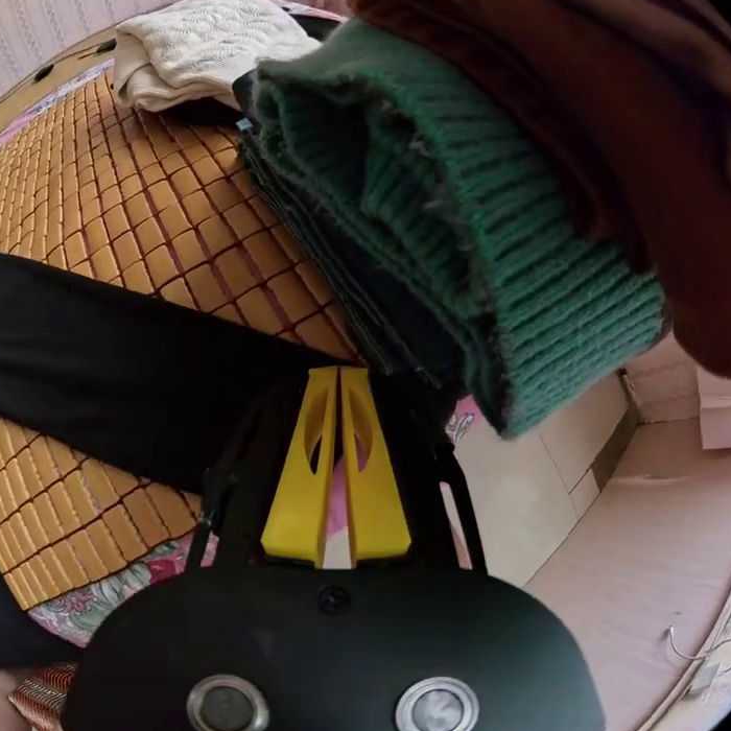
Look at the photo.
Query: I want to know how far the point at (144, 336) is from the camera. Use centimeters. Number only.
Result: 18.9
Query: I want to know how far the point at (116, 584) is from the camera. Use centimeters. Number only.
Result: 15.1
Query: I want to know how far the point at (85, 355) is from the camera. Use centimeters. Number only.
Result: 17.3
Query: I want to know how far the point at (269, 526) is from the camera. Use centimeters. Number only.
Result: 5.9
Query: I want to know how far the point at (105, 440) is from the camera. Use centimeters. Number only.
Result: 16.5
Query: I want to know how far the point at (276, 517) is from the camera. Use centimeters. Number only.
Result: 6.1
